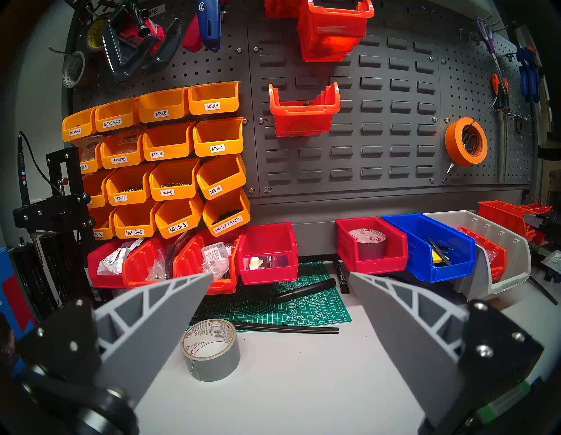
the grey tape roll at (209, 345) width across (mm):
79
depth to the orange tape roll at (460, 156) (mm):
435
